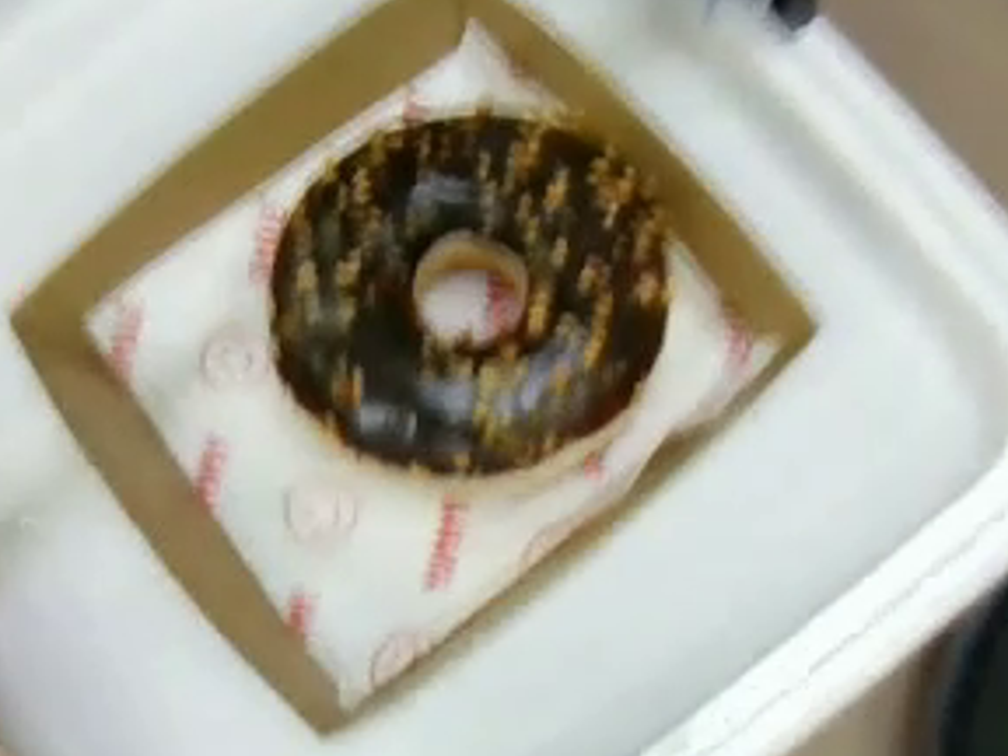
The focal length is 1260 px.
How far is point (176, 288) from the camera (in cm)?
31.5
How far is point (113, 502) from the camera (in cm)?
31.5
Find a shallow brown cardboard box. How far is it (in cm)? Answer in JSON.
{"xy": [411, 29], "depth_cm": 29.8}
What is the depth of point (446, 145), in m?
0.281
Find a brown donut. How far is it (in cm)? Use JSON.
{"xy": [537, 201], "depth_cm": 27.8}
